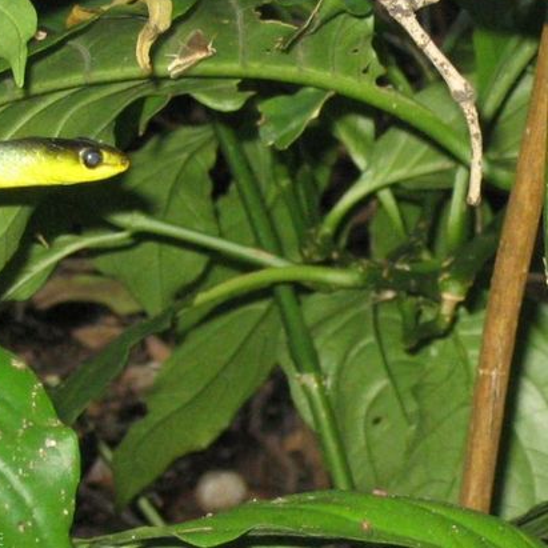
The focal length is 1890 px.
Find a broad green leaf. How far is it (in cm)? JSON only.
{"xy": [334, 523], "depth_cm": 41.2}
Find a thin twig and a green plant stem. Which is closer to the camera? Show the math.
Thin twig: pixel (428, 48), depth ≈ 46.5 cm
Green plant stem: pixel (290, 312), depth ≈ 59.0 cm
Comparison: 46.5 < 59.0
Closer: thin twig
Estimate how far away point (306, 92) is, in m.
0.54
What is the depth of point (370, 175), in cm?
57.8
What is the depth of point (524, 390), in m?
0.59
